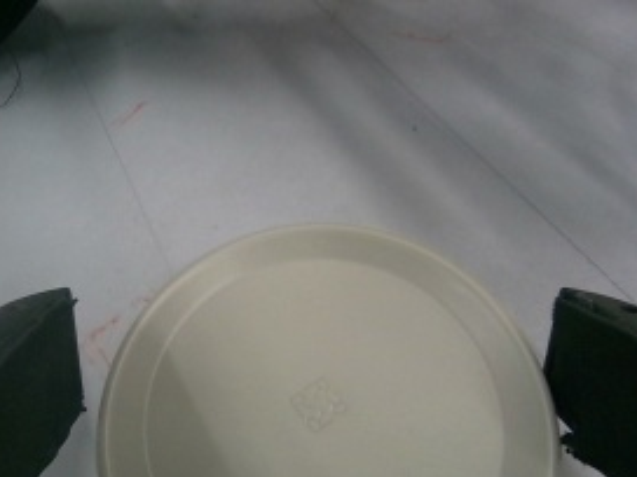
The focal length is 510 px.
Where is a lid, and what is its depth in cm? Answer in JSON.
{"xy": [329, 429], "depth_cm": 8.9}
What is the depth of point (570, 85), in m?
0.157
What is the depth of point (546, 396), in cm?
8.1
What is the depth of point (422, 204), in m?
0.137
